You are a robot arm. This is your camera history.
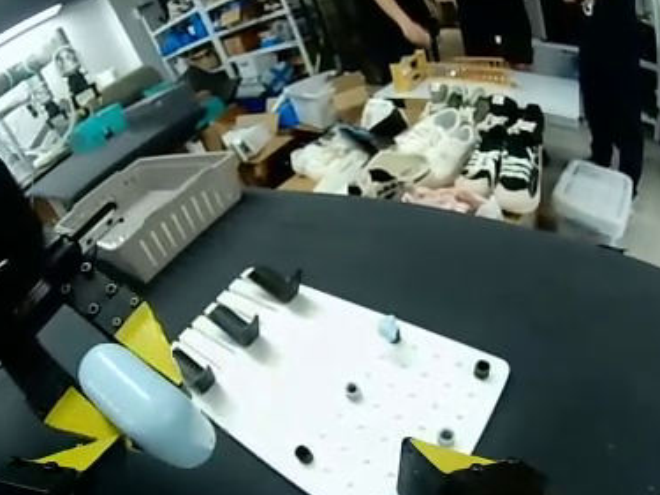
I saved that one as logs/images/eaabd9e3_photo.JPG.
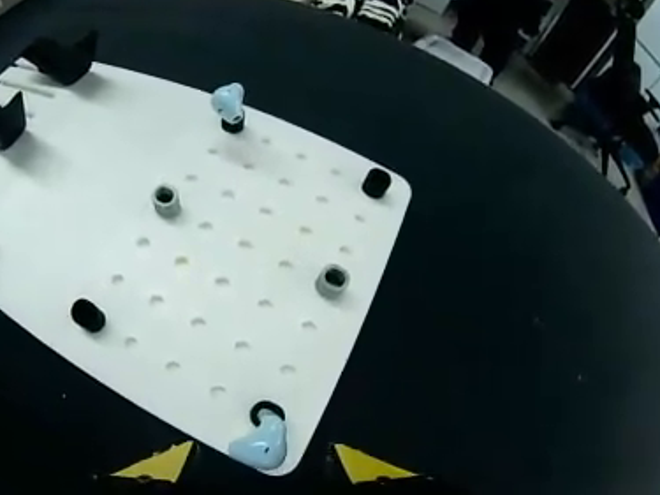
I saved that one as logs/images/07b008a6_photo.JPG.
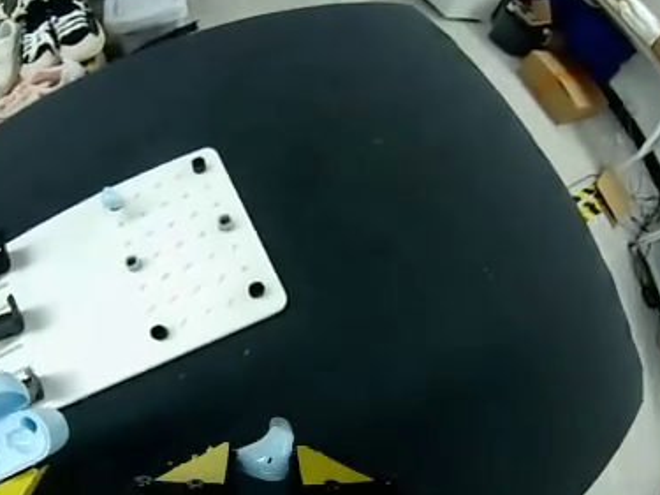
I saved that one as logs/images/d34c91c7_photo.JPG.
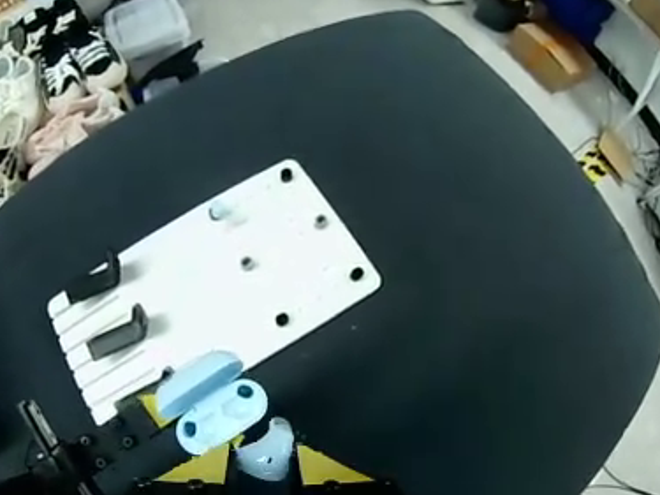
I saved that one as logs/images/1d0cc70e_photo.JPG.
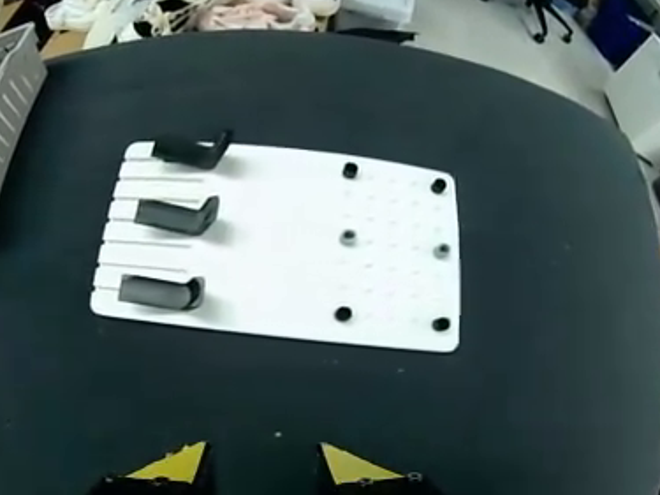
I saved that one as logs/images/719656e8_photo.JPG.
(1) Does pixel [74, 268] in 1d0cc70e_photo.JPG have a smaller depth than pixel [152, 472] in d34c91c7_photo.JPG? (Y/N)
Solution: N.
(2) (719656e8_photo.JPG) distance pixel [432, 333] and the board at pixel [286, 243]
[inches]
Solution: 5.3in.
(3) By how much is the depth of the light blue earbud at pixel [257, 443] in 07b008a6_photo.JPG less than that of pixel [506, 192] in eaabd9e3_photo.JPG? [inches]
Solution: 26.5in.
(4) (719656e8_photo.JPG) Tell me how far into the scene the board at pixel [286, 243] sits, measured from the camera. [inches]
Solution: 11.3in.
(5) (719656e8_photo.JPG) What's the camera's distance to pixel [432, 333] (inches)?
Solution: 11.1in.
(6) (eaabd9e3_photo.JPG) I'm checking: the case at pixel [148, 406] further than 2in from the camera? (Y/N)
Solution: Y.
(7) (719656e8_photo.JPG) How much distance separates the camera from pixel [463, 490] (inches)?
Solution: 10.0in.
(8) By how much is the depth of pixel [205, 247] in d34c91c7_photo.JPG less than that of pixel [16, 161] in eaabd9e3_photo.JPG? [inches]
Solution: 72.4in.
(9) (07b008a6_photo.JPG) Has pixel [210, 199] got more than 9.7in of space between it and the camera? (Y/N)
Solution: N.
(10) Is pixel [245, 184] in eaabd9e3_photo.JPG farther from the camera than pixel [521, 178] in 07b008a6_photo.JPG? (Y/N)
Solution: Y.
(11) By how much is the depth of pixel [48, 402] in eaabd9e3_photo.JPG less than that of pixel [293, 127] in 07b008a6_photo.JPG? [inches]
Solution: 3.7in.
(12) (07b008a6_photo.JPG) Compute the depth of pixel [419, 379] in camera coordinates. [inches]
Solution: 6.3in.
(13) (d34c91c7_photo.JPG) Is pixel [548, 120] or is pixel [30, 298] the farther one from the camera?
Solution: Pixel [548, 120].
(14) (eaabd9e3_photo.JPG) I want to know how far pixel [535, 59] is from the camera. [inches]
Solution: 76.2in.
